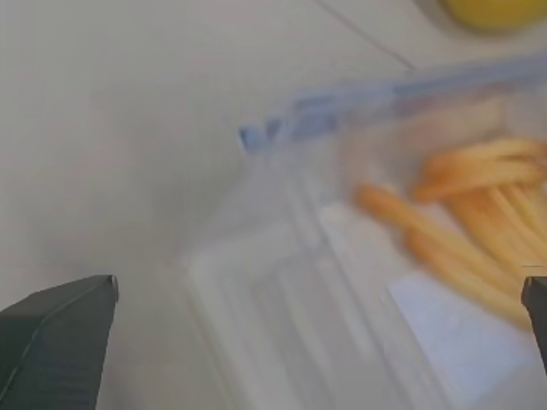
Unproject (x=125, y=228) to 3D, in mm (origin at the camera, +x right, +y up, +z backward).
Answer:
(-42, -7, -174)

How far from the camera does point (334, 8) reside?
25.8 cm

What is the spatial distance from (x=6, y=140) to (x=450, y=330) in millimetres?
153

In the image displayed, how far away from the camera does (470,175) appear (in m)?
0.228

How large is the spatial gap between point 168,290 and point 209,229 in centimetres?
2.3

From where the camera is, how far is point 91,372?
89 mm

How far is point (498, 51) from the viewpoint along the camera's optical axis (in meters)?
0.290

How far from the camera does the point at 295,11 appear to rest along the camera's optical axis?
9.75 inches

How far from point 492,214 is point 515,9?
4.56 inches

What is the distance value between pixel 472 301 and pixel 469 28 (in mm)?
140

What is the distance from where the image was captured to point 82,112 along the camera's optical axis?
0.607 ft

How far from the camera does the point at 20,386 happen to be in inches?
2.55

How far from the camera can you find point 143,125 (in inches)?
7.51

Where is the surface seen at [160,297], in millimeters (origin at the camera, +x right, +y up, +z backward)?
(-31, -26, -169)

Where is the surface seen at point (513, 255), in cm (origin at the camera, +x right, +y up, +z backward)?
(9.1, -1.9, -22.5)

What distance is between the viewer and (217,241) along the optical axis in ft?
0.599

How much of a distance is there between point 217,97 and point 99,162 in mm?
49

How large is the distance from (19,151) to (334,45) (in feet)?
0.433
